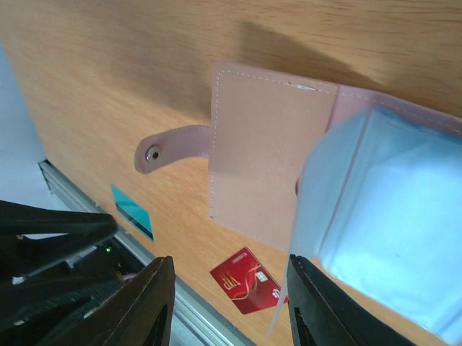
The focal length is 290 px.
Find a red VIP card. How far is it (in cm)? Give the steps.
Location: (241, 275)
Opposite edges: (227, 259), (267, 307)
Size in the image = √((267 − 227)² + (307 − 259)²) = 62 px
True size ≈ 5.3 cm
Distance = focal length × true size ÷ size in the image = 290 × 5.3 ÷ 62 = 24.8 cm
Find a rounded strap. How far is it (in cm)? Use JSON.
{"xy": [164, 148], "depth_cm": 15.7}
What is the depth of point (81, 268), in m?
0.42
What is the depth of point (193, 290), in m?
0.36
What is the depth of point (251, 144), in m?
0.15
